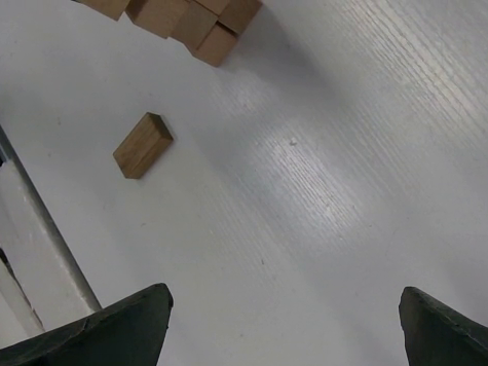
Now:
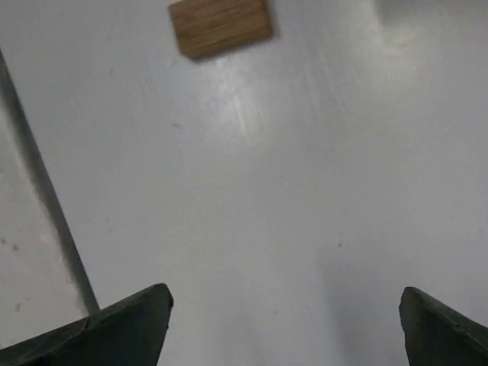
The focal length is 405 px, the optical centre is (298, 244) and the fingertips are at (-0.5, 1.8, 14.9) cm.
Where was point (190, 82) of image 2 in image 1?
[140, 193]
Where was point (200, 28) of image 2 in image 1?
[129, 158]
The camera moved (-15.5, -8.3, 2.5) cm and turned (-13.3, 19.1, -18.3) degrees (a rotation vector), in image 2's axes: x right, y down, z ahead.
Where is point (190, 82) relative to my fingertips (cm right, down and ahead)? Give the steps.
Match in image 1: (140, 193)
Lens distortion: small
Without the rotation = (140, 193) rotated by (13.3, -19.1, 18.3) degrees = (-16, -20)
Shift in x = -16 - 190 = -206 px
Pixels from centre = -16 - 298 = -314 px
Depth = (focal length * move right - pixels from centre * move ahead) / shift = (405 * (-15.5) - (-314) * 2.5) / (-206) = (-6277.5 - (-785)) / (-206) = -5492.5 / (-206) = 26.7 cm
Right of the camera = (x - centre x) * depth / focal length = (190 - 298) * 26.7 / 405 = -7.1 cm
Down from the camera = (y - centre y) * depth / focal length = (82 - 244) * 26.7 / 405 = -10.7 cm
Offset = (right, down, depth) - fingertips = (-7.1, -10.7, 26.7) - (-0.5, 1.8, 14.9) = (-6.6, -12.5, 11.8) cm
Is that point where the fingertips would close? no
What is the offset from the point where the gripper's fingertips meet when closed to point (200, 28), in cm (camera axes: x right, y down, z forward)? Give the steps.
Match in image 1: (129, 158)
Lens distortion: small
Without the rotation = (129, 158) rotated by (13.3, -19.1, 18.3) degrees = (-23, -77)
Shift in x = -23 - 200 = -223 px
Pixels from centre = -23 - 298 = -321 px
Depth = (focal length * move right - pixels from centre * move ahead) / shift = (405 * (-15.5) - (-321) * 2.5) / (-223) = (-6277.5 - (-802.5)) / (-223) = -5475 / (-223) = 24.6 cm
Right of the camera: about -6.0 cm
Down from the camera: about -13.3 cm
Offset = (right, down, depth) - fingertips = (-6.0, -13.3, 24.6) - (-0.5, 1.8, 14.9) = (-5.5, -15.1, 9.7) cm
Is that point where the fingertips would close? no
